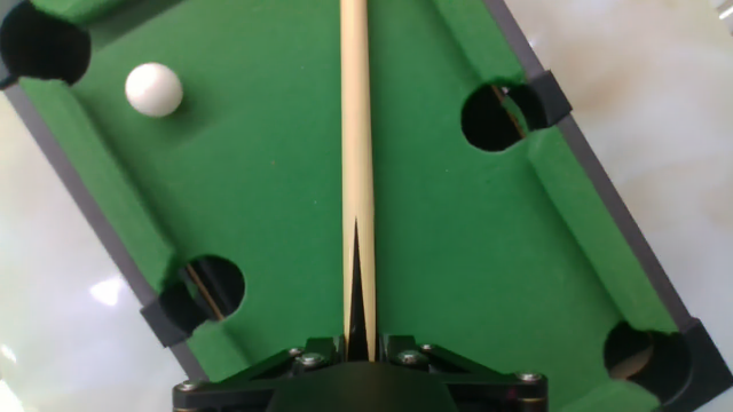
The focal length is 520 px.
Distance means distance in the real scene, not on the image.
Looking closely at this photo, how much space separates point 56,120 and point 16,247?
12.1 cm

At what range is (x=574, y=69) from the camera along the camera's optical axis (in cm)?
32.2

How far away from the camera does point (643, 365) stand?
281 millimetres

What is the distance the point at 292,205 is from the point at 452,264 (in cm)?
9.0

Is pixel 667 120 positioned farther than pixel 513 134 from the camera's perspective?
Yes

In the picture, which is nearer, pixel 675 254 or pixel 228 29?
pixel 228 29

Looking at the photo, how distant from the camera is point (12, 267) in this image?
32.3 cm

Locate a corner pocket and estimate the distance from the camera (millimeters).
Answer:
[45,41], 258 millimeters

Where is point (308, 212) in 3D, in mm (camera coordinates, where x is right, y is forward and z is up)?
(-32, 270, -6)

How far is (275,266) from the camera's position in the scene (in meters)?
0.271

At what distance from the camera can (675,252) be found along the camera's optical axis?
32.7 centimetres

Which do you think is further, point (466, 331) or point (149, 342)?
point (149, 342)

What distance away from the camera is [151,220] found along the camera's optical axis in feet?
0.842

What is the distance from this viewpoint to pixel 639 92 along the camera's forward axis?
0.323m

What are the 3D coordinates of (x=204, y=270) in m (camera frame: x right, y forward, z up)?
(-0.090, 0.282, -0.038)

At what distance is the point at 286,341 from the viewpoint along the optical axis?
0.894ft

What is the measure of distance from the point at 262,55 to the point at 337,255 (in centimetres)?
11.1

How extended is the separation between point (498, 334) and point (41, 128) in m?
0.250
